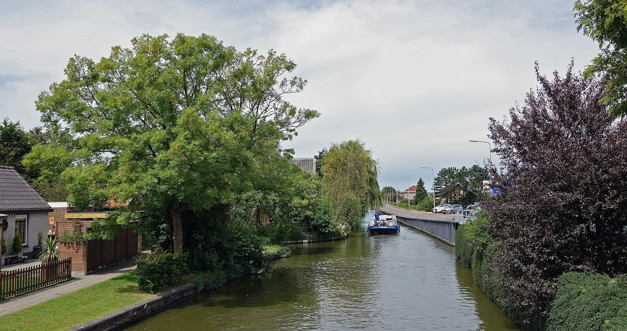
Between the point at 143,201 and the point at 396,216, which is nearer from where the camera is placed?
the point at 143,201

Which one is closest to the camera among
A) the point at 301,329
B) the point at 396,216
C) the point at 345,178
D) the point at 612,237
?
the point at 612,237

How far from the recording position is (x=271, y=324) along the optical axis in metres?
14.1

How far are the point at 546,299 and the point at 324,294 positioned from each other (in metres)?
9.47

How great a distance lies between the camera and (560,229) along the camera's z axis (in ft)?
35.8

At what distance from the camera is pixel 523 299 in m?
11.3

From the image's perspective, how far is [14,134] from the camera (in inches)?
1604

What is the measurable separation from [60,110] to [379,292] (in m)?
14.0

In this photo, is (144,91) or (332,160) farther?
(332,160)

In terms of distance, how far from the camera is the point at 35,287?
50.4 feet

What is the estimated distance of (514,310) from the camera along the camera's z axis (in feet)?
44.9

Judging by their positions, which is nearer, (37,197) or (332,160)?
(37,197)

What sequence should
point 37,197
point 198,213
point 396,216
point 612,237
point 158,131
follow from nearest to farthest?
point 612,237 → point 158,131 → point 198,213 → point 37,197 → point 396,216

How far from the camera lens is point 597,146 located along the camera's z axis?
11039 mm

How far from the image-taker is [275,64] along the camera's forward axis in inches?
967

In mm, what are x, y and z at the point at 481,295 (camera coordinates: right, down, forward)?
(6597, 5079, 18297)

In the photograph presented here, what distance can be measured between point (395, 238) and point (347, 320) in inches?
1284

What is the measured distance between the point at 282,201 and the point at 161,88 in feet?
44.5

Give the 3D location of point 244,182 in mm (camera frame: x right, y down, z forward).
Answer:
(-2781, 666, 18797)

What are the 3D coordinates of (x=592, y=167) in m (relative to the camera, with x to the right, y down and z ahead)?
(6.20, 0.03, 10.37)

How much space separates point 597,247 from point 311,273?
1518 centimetres

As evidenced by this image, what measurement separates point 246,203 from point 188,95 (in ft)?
40.7

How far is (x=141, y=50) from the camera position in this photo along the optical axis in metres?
18.1
